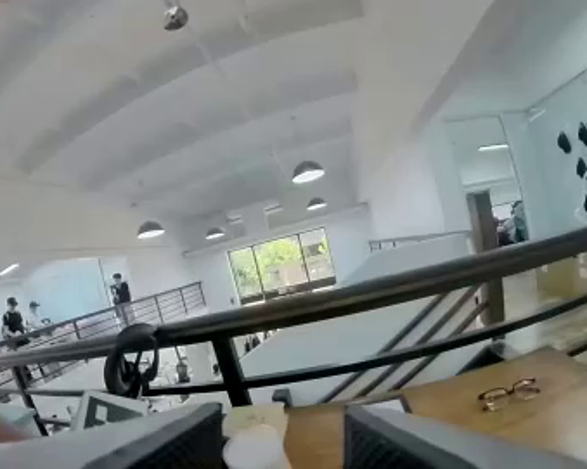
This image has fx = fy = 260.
The distance of the container at 253,459 from the spot at pixel 494,289 is about eight feet.
As for the container at 253,459 and the spot at pixel 440,194, the farther away is the spot at pixel 440,194.
Behind the spot at pixel 357,364, at a greater camera distance, sits the spot at pixel 494,289, by four feet.
The picture puts the spot at pixel 115,120 at a depth of ten feet.
Looking through the camera, the spot at pixel 245,205 is about eighteen feet away.
As for the spot at pixel 260,443 and the spot at pixel 307,329, the farther away is the spot at pixel 307,329.
As the crow flies, the spot at pixel 357,364 to the spot at pixel 307,329 is five feet.
